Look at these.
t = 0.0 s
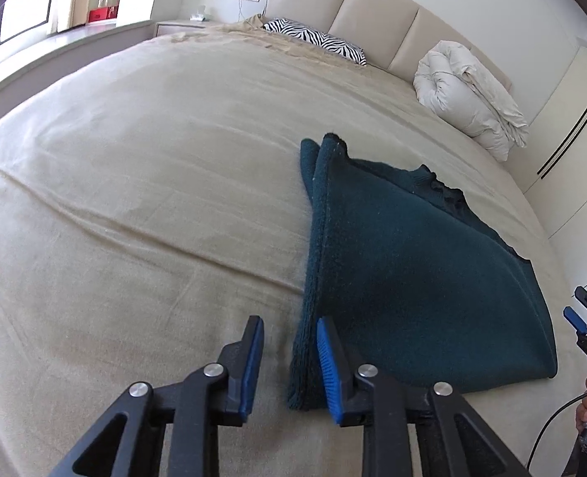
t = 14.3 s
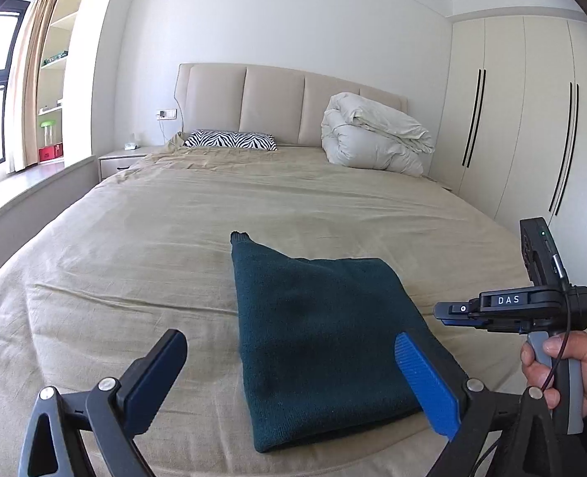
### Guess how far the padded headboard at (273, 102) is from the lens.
The camera is 1749 mm from the padded headboard at (273, 102).

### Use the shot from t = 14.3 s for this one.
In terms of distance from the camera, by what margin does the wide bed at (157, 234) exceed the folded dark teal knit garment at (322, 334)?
193 mm farther.

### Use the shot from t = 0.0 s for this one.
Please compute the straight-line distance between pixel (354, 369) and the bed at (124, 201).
approx 165 mm

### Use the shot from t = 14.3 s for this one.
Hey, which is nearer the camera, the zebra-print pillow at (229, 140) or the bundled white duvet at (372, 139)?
The closer one is the bundled white duvet.

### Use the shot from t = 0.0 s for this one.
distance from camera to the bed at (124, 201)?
Somewhere near 141 mm.

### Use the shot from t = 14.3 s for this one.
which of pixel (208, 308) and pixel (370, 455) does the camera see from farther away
Pixel (208, 308) is the more distant one.

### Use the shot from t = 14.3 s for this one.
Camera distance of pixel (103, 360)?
Roughly 190 mm.

